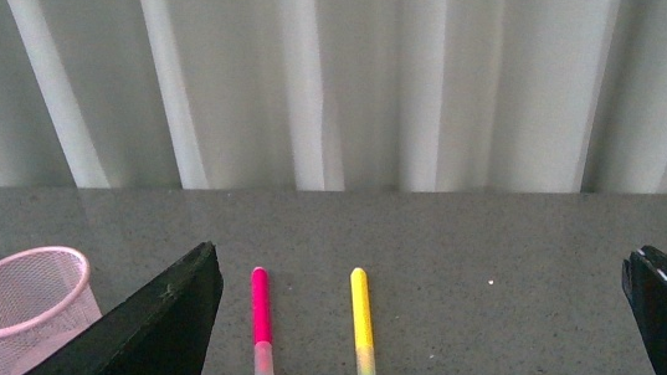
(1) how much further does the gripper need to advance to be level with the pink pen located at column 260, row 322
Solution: about 0.230 metres
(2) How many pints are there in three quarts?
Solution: Six pints
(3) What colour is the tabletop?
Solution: The tabletop is dark grey.
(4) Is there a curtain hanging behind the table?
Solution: Yes, there is.
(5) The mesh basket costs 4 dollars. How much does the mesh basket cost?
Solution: The mesh basket costs 4 dollars.
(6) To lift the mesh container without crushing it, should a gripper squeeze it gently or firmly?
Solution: Gently
